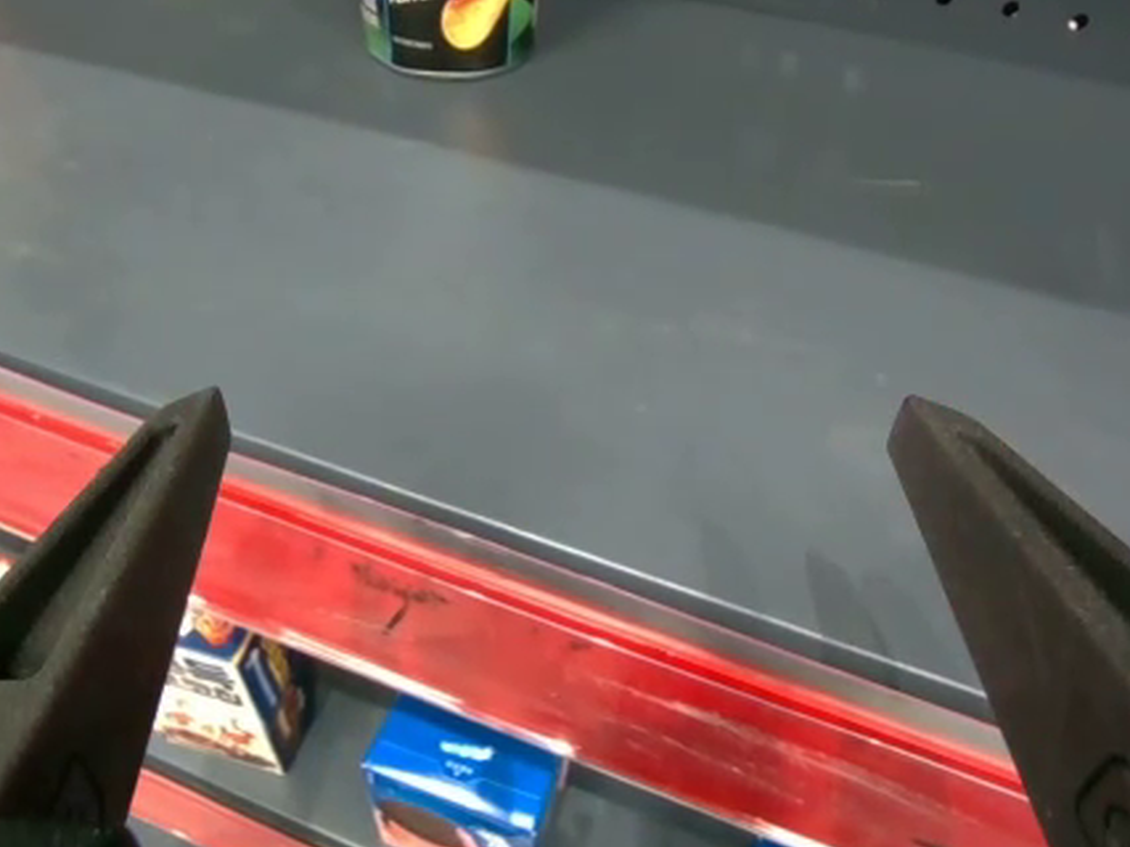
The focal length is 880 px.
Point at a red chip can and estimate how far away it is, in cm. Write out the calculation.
Location: (451, 19)
Endpoints: (366, 25), (535, 25)
Apparent size = 535 - 366 = 169 px
Physical size ≈ 6.0 cm
Depth = focal length * physical size / apparent size = 880 * 6.0 / 169 = 31.2 cm
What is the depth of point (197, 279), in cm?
23.4
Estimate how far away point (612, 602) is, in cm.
17.8
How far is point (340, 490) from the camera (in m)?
0.190
